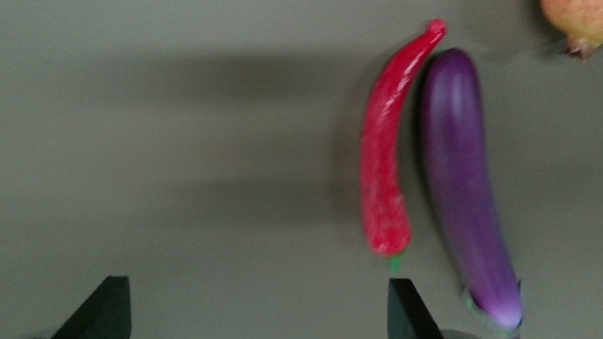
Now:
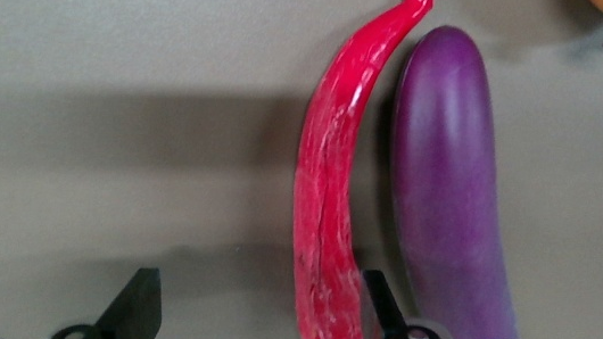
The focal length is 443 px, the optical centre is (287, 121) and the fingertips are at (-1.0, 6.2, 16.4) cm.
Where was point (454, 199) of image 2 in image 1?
[459, 153]
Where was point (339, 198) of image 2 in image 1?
[389, 153]
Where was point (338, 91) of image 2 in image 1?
[386, 91]
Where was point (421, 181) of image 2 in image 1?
[438, 142]
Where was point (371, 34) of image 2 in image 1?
[406, 55]
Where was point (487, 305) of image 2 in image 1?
[481, 212]
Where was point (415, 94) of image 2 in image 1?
[434, 92]
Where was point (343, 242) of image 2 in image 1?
[392, 179]
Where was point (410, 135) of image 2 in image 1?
[431, 116]
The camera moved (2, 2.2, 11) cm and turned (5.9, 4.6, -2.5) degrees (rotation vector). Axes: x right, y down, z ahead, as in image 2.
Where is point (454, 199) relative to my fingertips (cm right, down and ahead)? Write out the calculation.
Same point in image 1: (459, 153)
Lens distortion: small
Without the rotation = (459, 153) rotated by (-5.9, -4.6, 2.5) degrees = (419, 205)
Parallax in x = 419 - 454 = -35 px
Pixels from centre = 419 - 287 = 132 px
Depth = (focal length × move right - pixels from centre × move ahead) / parallax = (443 × 2 - 132 × 11) / (-35) = (886 - 1452) / (-35) = -566 / (-35) = 16.2 cm
Right of the camera = (x - centre x) × depth / focal length = (454 - 287) × 16.2 / 443 = 6.1 cm
Down from the camera = (y - centre y) × depth / focal length = (199 - 121) × 16.2 / 443 = 2.9 cm
Offset = (right, down, depth) - fingertips = (6.1, 2.9, 16.2) - (-1.0, 6.2, 16.4) = (7.1, -3.3, -0.2) cm
Would the fingertips close on that exact spot? no
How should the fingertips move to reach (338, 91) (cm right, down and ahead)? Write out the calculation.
Same point in image 1: (386, 91)
Lens distortion: small
Without the rotation = (386, 91) rotated by (-5.9, -4.6, 2.5) degrees = (349, 140)
Parallax in y = 140 - 91 = 49 px
Pixels from centre = 140 - 121 = 19 px
Depth = (focal length × move down - pixels from centre × move ahead) / parallax = (443 × 2.2 - 19 × 11) / 49 = (974.6 - 209) / 49 = 765.6 / 49 = 15.6 cm
Right of the camera = (x - centre x) × depth / focal length = (338 - 287) × 15.6 / 443 = 1.8 cm
Down from the camera = (y - centre y) × depth / focal length = (91 - 121) × 15.6 / 443 = -1.1 cm
Offset = (right, down, depth) - fingertips = (1.8, -1.1, 15.6) - (-1.0, 6.2, 16.4) = (2.8, -7.3, -0.8) cm
Would the fingertips close on that exact spot? no
